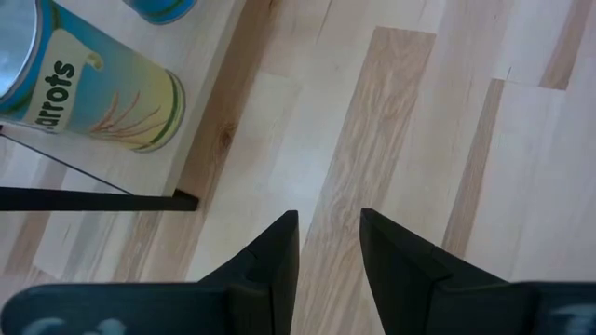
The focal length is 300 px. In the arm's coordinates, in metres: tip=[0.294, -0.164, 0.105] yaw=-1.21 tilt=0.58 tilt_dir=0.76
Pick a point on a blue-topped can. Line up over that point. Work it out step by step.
Blue-topped can: at (154, 14)
Going straight down, the gripper lands at: (355, 224)
Error right in the image: about -0.142 m
Error up in the image: about 0.158 m
Image right, in the arm's axes = (cos(yaw), sin(yaw)) = (cos(-1.21), sin(-1.21)) = (0.353, -0.936)
Image up, in the arm's axes = (-sin(yaw), cos(yaw)) = (0.936, 0.353)
Move = error right * image right + error up * image up = -0.142 * (0.353, -0.936) + 0.158 * (0.936, 0.353) = (0.098, 0.189) m
New position = tip + move = (0.294, -0.164) + (0.098, 0.189) = (0.392, 0.025) m
Length of the move = sqrt(0.098^2 + 0.189^2) = 0.213 m
Lined up before the move (within 0.02 m)? 0.213 >= 0.02, so no
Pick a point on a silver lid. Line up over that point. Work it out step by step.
Silver lid: at (21, 40)
Going straight down, the gripper lands at: (355, 224)
Error right in the image: about -0.130 m
Error up in the image: about 0.079 m
Image right, in the arm's axes = (cos(yaw), sin(yaw)) = (cos(-1.21), sin(-1.21)) = (0.353, -0.936)
Image up, in the arm's axes = (-sin(yaw), cos(yaw)) = (0.936, 0.353)
Move = error right * image right + error up * image up = -0.130 * (0.353, -0.936) + 0.079 * (0.936, 0.353) = (0.028, 0.150) m
New position = tip + move = (0.294, -0.164) + (0.028, 0.150) = (0.322, -0.014) m
Length of the move = sqrt(0.028^2 + 0.150^2) = 0.153 m
Lined up before the move (within 0.02 m)? 0.153 >= 0.02, so no
